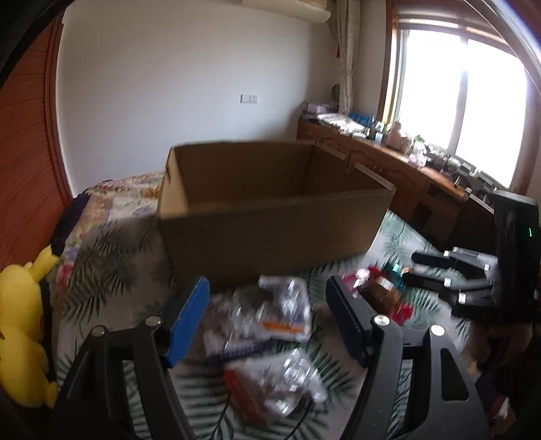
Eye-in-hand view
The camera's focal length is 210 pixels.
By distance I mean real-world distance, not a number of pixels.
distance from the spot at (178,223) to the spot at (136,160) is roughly 2.00 m
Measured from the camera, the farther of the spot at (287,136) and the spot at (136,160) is the spot at (287,136).
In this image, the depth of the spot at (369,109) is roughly 1.64 m.
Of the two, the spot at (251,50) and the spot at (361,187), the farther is the spot at (251,50).
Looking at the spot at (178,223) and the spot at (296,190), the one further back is the spot at (296,190).
